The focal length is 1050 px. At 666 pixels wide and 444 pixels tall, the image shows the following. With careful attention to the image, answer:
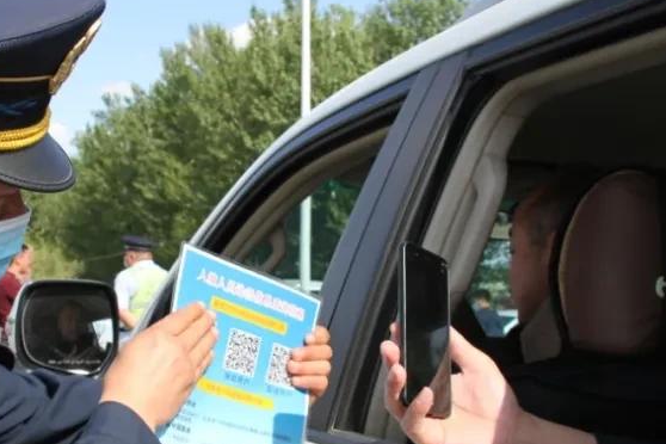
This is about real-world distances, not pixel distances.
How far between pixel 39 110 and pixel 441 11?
35697mm

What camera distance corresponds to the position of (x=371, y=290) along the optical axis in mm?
1817

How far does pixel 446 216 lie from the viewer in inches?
74.0

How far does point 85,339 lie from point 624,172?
1.59 m

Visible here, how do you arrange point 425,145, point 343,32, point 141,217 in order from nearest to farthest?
point 425,145 → point 343,32 → point 141,217

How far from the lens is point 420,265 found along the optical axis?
4.56 feet

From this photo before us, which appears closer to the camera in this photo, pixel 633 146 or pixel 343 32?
pixel 633 146

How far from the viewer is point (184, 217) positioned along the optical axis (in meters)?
33.5

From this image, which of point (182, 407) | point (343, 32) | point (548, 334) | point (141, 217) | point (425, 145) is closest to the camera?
point (182, 407)

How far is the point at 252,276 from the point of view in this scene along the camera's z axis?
1523 mm

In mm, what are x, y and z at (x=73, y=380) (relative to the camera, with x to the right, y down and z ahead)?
(-513, 312, 2028)

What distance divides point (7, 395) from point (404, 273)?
0.84 meters

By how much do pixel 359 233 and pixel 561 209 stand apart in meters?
0.57

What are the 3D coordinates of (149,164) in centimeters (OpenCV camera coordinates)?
(-615, -194, 3508)

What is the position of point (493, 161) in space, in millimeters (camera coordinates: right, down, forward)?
(281, -104, 1891)

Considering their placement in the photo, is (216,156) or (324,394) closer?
(324,394)

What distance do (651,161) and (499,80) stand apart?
1131mm

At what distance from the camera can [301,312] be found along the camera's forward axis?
159cm

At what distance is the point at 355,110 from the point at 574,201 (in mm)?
486

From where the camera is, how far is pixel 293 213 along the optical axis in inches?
104

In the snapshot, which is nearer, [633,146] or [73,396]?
[73,396]

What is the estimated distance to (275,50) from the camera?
3014cm

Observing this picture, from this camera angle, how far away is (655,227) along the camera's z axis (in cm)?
190
